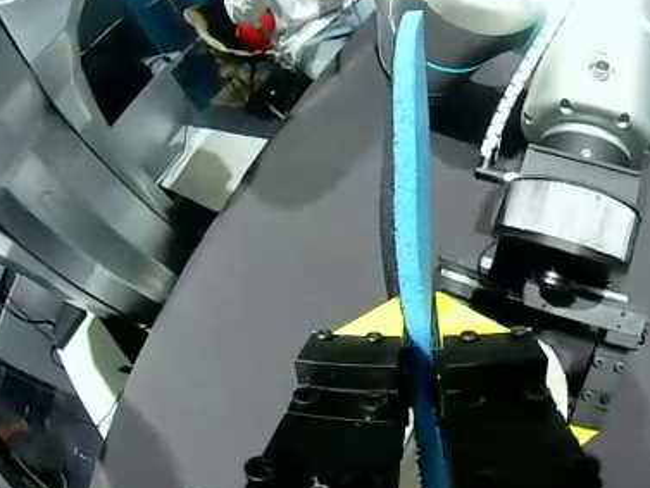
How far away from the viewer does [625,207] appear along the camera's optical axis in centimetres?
10.8

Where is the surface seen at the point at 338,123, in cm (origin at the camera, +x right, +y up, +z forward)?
(1.4, 14.4, 42.3)

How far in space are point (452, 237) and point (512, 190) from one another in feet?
0.52

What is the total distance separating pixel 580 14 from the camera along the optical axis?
14.9 centimetres

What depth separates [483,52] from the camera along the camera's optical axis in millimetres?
219

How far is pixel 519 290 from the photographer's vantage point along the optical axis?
0.18m

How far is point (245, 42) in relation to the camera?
5.314 ft

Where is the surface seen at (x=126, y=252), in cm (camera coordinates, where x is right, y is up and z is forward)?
(-37.8, -3.6, 62.3)

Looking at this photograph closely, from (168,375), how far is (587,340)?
38.7 centimetres

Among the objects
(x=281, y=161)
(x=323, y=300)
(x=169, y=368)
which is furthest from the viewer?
(x=281, y=161)

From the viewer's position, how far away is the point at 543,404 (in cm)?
6.6

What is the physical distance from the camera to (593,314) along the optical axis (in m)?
0.15

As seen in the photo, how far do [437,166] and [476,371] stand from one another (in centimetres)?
28.6

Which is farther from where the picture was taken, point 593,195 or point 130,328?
point 130,328

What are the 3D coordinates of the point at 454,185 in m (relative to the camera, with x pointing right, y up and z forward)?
(0.117, 0.052, 0.314)

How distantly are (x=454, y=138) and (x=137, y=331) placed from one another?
79.7 cm

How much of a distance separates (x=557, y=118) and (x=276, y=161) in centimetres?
33.2

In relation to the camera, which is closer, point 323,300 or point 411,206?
point 411,206

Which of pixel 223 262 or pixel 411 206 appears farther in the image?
pixel 223 262

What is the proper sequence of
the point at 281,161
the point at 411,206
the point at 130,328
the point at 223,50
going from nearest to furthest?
the point at 411,206 < the point at 281,161 < the point at 130,328 < the point at 223,50

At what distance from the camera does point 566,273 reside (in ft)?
0.47

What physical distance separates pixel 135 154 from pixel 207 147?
243mm

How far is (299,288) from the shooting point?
0.34m
